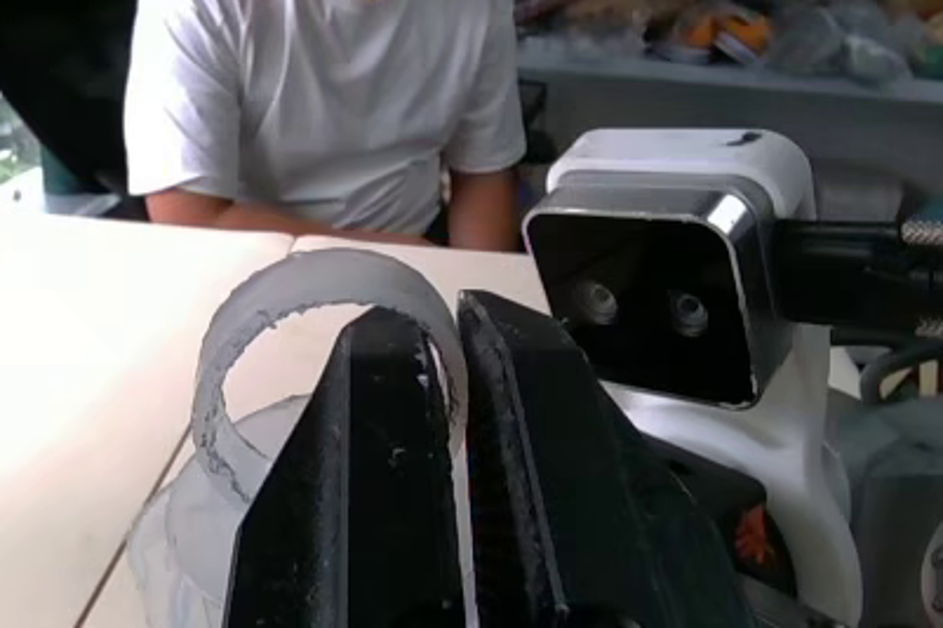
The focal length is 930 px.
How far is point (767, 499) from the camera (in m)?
0.174
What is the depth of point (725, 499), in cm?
16.6
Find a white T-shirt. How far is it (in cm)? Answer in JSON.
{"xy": [299, 97], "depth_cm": 100.2}
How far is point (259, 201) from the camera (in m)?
1.065
